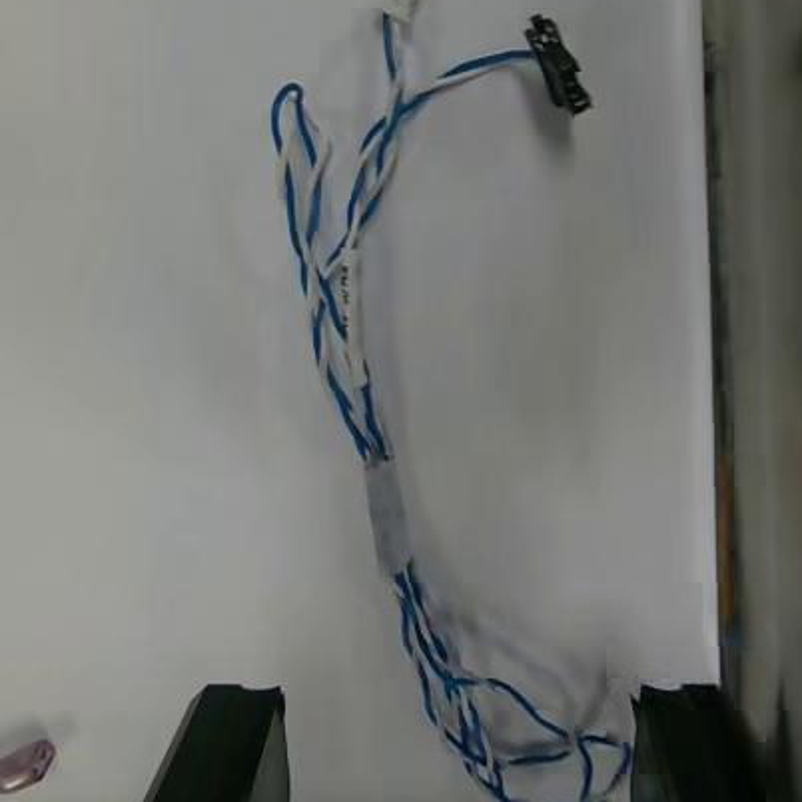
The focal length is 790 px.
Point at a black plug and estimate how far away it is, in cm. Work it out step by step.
Position in the image: (559, 72)
Edge pixels: (539, 17), (577, 113)
Apparent size = √((577 − 539)² + (113 − 17)²) = 103 px
Actual size ≈ 1.6 cm
Depth = focal length × actual size ÷ apparent size = 790 × 1.6 ÷ 103 = 12.3 cm
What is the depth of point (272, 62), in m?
0.127
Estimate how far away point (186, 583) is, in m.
0.150
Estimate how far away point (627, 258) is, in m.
0.129
